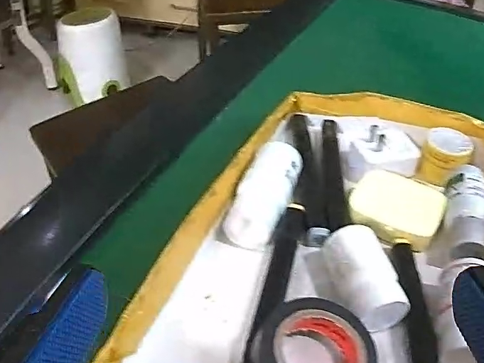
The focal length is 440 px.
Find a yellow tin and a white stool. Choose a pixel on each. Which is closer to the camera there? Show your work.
Yellow tin: at (396, 211), depth ≈ 27.7 cm
White stool: at (91, 65), depth ≈ 164.8 cm
Comparison: 27.7 < 164.8
Closer: yellow tin
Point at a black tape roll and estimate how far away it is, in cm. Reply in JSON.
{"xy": [315, 356], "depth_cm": 20.7}
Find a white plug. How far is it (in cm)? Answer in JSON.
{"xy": [382, 150], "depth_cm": 32.2}
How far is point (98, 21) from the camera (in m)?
1.596
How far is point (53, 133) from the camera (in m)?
0.815
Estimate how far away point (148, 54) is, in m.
2.148
